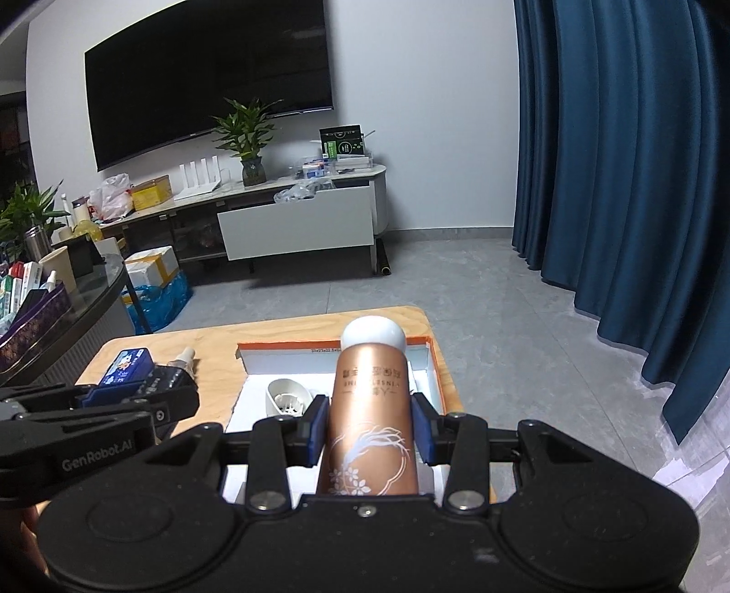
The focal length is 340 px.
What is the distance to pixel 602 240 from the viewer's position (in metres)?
0.91

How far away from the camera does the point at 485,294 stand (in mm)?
1242

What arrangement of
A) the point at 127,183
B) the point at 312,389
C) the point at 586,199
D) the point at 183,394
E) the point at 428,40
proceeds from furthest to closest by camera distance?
the point at 127,183
the point at 428,40
the point at 586,199
the point at 312,389
the point at 183,394

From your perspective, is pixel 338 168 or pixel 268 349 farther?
pixel 338 168

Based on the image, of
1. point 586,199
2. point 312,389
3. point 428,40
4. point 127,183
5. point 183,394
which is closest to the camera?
point 183,394

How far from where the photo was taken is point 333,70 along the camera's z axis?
48.03 inches

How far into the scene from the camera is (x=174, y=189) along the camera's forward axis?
1.46 metres

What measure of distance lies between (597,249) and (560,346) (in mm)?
366

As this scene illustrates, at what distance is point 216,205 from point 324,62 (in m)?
0.79

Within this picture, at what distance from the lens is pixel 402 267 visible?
4.877ft

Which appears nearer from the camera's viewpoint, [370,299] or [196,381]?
[196,381]

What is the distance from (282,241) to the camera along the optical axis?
1245 mm

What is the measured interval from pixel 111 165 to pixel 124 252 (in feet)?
1.97

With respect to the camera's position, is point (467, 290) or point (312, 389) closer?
point (312, 389)

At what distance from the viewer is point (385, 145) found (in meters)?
1.44

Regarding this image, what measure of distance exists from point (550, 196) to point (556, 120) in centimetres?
33.2

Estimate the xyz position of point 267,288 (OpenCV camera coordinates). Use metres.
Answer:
(-0.436, -0.139, 1.422)

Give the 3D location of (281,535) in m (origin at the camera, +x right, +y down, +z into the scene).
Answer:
(-0.014, 0.036, 0.047)

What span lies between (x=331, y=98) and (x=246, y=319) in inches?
40.29

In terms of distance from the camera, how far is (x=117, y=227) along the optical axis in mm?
1230

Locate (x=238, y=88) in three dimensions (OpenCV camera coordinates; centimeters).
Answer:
(-58.6, -105.4, 118.8)

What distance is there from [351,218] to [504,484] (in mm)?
995

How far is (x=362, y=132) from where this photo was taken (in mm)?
1403
